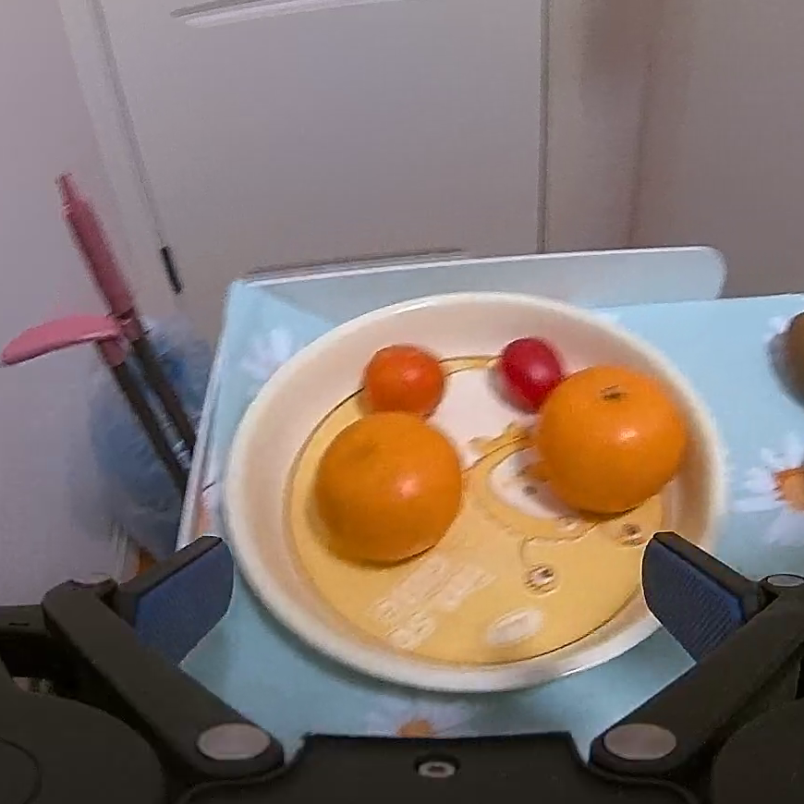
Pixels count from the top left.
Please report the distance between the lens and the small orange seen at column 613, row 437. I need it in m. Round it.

Roughly 0.26 meters.

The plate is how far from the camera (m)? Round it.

Roughly 0.26 meters.

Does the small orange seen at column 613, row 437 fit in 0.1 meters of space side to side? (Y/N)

Y.

